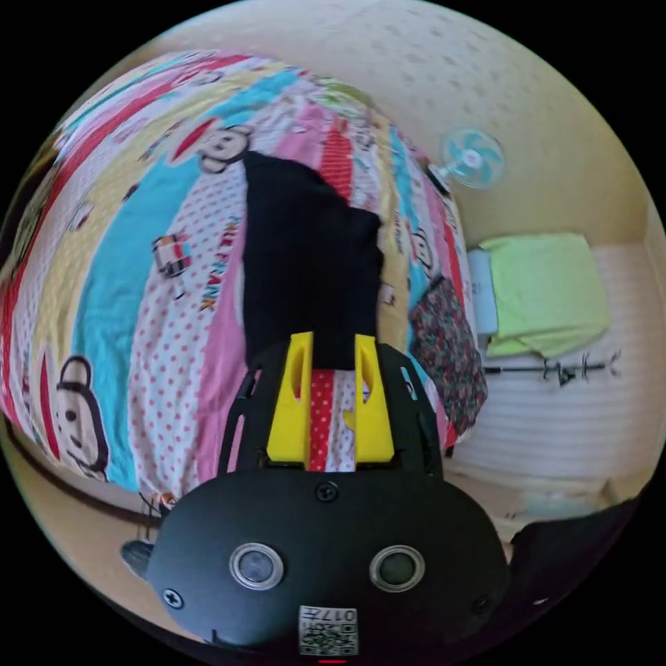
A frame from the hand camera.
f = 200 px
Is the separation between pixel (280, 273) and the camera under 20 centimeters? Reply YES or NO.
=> NO.
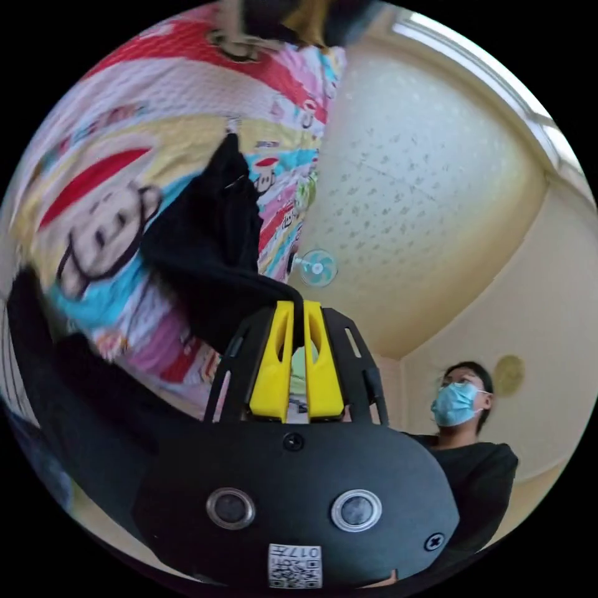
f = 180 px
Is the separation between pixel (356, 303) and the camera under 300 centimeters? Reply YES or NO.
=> YES.
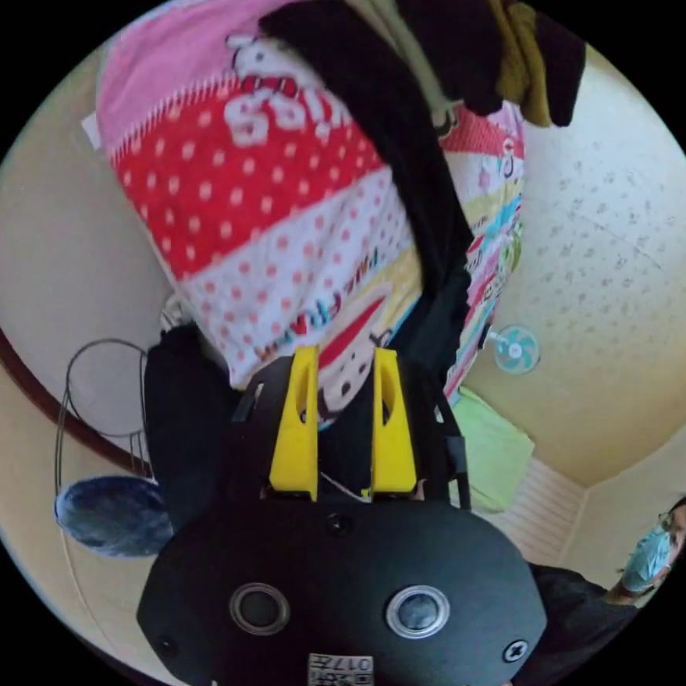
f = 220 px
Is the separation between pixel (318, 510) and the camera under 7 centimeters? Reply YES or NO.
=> YES.
